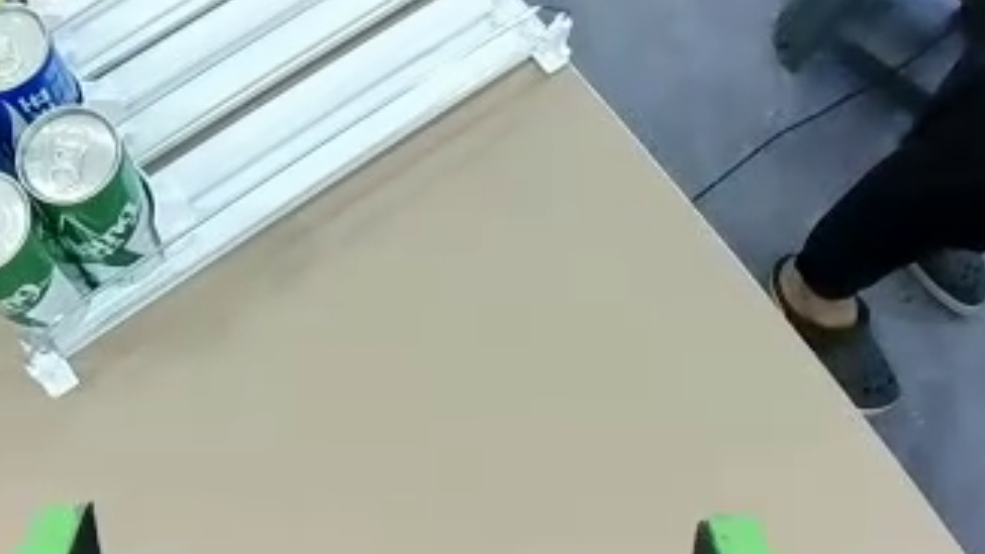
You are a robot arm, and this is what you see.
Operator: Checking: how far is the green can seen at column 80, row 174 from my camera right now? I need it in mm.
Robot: 504 mm, roughly.
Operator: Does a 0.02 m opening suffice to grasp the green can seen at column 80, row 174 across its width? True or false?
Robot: False.
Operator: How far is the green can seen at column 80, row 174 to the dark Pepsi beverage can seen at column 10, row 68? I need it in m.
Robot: Roughly 0.071 m in a straight line.
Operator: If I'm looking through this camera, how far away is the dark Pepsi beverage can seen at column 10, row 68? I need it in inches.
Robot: 20.5 in or so.
